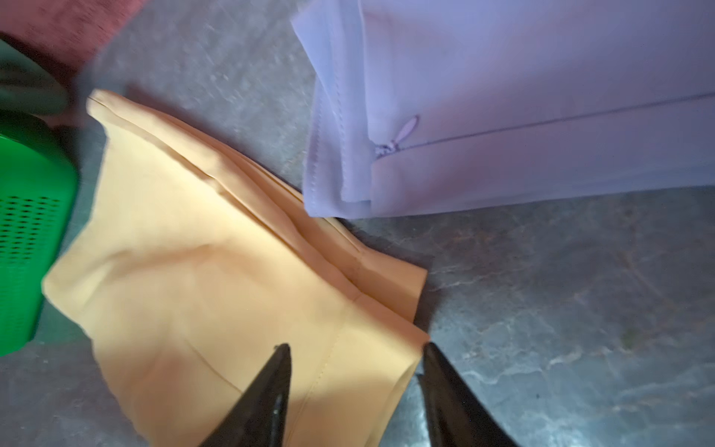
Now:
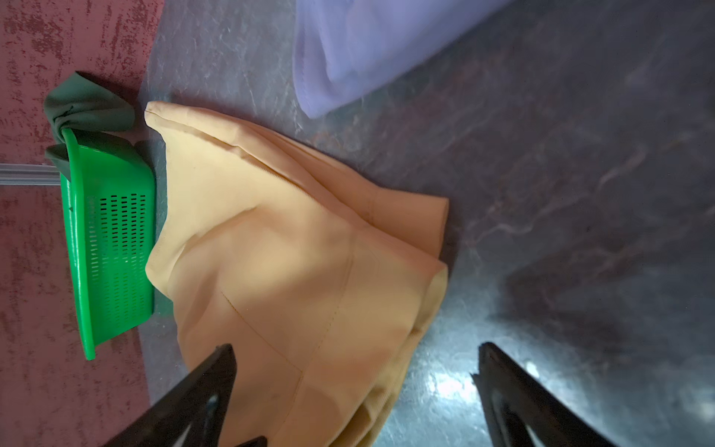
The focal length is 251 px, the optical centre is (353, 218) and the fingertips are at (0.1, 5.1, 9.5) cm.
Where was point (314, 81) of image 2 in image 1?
[324, 189]
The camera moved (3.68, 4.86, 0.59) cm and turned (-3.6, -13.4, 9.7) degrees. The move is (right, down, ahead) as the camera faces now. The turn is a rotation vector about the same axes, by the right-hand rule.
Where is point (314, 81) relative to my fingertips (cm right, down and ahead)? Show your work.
Same point in image 1: (324, 189)
Lens distortion: small
Without the rotation = (324, 189) rotated by (3.6, 13.4, -9.7) degrees = (377, 173)
Parallax in y = 173 - 81 = 92 px
Pixels from centre = 173 - 218 = -45 px
Depth = (focal length · move down - pixels from centre · move ahead) / parallax = (251 · 4.86 - (-45) · 0.59) / 92 = (1219.86 - (-26.55)) / 92 = 1246.41 / 92 = 13.5 cm
Right of the camera ≈ -2.1 cm
Down from the camera ≈ -6.8 cm
From the fingertips = (right, down, depth) - fingertips = (-2.1, -6.8, 13.5) - (0.1, 5.1, 9.5) = (-2.2, -11.9, 4.0) cm
Between the fingers? no
